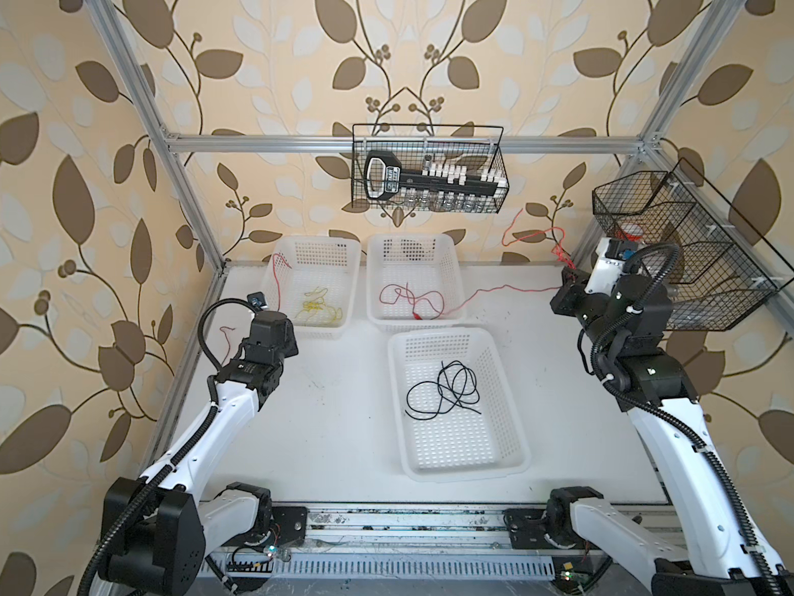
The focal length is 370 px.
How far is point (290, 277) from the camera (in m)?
1.18
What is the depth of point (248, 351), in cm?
63.9
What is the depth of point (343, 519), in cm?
76.6
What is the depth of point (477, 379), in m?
0.94
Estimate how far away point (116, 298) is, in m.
0.80
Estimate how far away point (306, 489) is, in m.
1.01
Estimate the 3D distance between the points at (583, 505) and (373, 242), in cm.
82.3
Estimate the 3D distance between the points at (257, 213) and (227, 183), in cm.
11.4
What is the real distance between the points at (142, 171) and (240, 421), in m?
0.69
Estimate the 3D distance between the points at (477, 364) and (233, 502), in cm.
62.9
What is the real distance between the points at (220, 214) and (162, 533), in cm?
92.3
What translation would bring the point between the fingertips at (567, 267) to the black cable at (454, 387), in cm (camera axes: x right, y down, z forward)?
-15.5, 27.6, 24.5
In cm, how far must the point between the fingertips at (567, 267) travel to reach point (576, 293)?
10.6
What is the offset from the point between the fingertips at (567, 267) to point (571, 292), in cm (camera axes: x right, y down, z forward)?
-4.0, 4.9, -8.8
